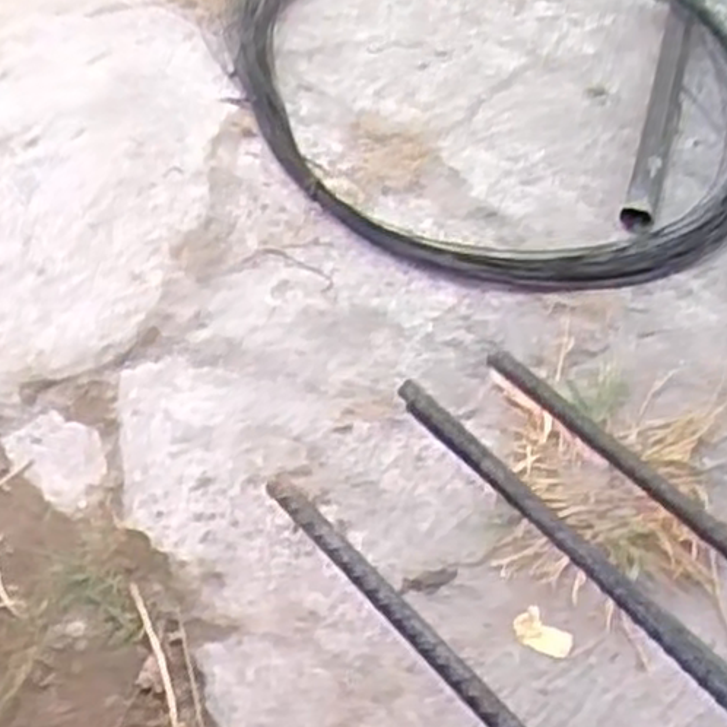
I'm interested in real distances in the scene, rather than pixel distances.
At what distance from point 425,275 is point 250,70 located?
22.2 cm

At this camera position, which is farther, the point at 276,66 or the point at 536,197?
the point at 276,66

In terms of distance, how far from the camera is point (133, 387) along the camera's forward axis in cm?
63.3

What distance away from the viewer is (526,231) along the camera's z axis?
2.381ft

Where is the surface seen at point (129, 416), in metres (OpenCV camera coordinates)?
(-0.131, 0.030, 0.623)

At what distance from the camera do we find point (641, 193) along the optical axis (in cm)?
71.2

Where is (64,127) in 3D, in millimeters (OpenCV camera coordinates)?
(-202, -160, 758)

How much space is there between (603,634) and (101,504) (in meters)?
0.271

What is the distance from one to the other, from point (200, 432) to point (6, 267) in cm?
17.2

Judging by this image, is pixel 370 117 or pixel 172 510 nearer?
pixel 172 510

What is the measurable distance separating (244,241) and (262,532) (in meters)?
0.217

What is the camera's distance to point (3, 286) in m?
0.676

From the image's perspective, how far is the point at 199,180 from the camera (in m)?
0.732

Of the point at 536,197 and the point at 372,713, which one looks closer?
the point at 372,713

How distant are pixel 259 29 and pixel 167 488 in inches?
14.88

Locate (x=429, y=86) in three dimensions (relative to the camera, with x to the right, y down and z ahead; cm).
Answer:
(5.0, -20.7, 82.1)

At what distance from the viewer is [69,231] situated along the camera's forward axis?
70.9 centimetres

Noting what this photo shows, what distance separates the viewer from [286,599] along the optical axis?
21.69 inches

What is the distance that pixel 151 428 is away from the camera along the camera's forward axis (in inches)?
24.31

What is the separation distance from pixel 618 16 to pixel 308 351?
424 mm

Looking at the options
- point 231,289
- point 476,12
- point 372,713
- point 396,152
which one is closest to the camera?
point 372,713

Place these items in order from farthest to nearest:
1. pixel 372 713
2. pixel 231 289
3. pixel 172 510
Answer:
pixel 231 289, pixel 172 510, pixel 372 713

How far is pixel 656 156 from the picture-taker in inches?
29.15
